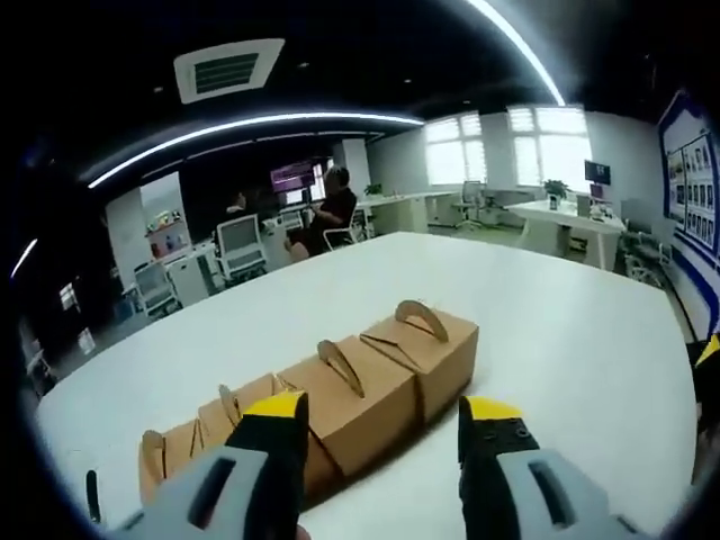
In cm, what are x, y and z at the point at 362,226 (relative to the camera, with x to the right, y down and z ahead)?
(-27.2, -112.8, 421.0)

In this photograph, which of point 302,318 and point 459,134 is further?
point 459,134

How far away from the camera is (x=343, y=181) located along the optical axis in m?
2.16

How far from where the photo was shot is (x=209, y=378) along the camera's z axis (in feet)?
1.05

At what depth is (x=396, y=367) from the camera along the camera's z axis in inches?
8.10

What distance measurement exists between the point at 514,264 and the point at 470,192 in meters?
4.18

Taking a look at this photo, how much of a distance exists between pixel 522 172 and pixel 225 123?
507.3 centimetres

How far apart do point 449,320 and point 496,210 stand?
4660 millimetres

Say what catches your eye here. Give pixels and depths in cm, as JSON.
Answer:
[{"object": "end box", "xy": [429, 343], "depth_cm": 22.9}, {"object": "white table", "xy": [561, 325], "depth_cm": 32.3}, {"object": "seated person", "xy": [330, 209], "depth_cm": 222.2}]

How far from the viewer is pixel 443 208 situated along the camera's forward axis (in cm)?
448.9

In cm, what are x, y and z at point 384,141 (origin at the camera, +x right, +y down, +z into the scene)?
(16.3, -382.2, 530.2)

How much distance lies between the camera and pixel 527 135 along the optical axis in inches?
120.45

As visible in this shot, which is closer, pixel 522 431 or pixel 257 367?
pixel 522 431

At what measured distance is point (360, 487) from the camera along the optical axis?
165 mm

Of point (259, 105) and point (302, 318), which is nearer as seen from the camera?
point (302, 318)

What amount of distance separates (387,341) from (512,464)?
19.6cm

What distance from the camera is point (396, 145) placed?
16.864 feet

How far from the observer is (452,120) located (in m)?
3.96
